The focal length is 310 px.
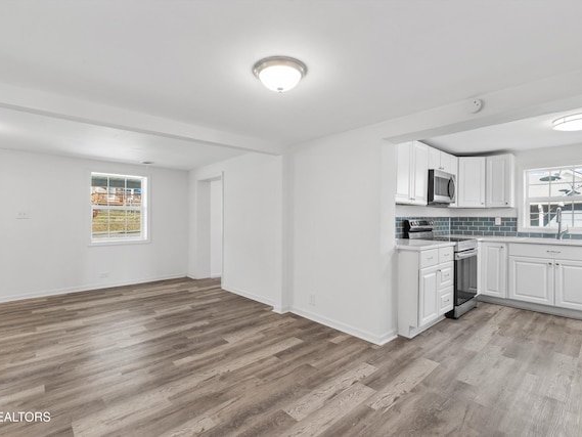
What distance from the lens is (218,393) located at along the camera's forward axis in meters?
2.29

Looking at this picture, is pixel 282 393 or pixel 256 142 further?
pixel 256 142

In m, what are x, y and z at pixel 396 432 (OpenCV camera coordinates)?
(0.64, 1.31, 1.91)

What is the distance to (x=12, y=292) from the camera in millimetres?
4639

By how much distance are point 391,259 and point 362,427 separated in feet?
5.91

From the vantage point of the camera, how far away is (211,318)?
3941 mm

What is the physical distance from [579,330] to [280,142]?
415 centimetres

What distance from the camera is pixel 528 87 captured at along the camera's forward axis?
224cm

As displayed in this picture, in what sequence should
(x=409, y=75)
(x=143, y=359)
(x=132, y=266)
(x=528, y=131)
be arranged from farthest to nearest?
(x=132, y=266) > (x=528, y=131) > (x=143, y=359) > (x=409, y=75)

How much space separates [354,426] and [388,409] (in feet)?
1.02

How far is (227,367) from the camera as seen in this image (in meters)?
2.66

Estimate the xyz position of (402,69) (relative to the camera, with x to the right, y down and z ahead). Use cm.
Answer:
(73, -98, 205)

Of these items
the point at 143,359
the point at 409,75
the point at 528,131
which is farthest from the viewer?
the point at 528,131

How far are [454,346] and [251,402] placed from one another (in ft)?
7.01

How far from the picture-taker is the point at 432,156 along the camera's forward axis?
4315 mm

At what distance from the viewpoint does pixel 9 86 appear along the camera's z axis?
2250mm

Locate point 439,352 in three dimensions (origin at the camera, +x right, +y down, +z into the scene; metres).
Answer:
(1.42, 1.28, 2.99)

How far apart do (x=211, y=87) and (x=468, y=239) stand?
382 cm

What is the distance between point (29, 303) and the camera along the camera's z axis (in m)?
4.50

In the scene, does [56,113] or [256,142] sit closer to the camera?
[56,113]

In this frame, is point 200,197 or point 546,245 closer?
point 546,245

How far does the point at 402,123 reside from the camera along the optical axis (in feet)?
9.84

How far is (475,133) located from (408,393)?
317 centimetres
